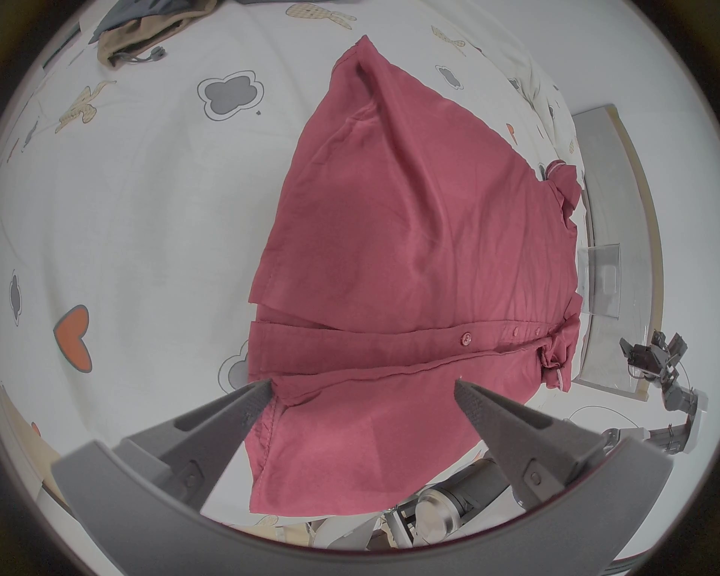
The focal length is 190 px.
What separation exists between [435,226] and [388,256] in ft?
0.139

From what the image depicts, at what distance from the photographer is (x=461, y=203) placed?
0.464 ft

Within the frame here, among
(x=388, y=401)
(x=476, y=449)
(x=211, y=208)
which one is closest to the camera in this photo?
(x=211, y=208)

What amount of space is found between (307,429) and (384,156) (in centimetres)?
17.2

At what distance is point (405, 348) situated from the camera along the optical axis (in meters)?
0.120

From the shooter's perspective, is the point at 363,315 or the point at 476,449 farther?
the point at 476,449

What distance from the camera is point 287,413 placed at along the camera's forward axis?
0.092 m

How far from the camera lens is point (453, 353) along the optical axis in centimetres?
14.0

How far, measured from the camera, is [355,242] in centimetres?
10.6

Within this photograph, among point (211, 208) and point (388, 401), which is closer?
point (211, 208)

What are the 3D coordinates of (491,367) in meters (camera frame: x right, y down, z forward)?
(0.123, 0.073, 0.153)

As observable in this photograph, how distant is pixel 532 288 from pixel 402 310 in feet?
0.786

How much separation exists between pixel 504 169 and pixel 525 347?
8.88 inches

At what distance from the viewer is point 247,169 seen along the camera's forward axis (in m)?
0.089

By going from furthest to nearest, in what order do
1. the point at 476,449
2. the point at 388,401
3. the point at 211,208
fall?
the point at 476,449 → the point at 388,401 → the point at 211,208

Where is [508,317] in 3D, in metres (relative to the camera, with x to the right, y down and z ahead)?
(0.170, 0.033, 0.188)

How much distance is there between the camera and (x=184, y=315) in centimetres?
8.0

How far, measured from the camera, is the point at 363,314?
4.35 inches

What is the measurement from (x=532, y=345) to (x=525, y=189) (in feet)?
0.721

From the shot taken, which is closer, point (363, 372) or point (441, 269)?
point (363, 372)

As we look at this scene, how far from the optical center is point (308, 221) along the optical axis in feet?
0.316

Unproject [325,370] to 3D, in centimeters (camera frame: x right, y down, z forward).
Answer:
(-1.9, 4.5, 10.1)

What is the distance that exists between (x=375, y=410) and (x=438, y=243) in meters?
0.113
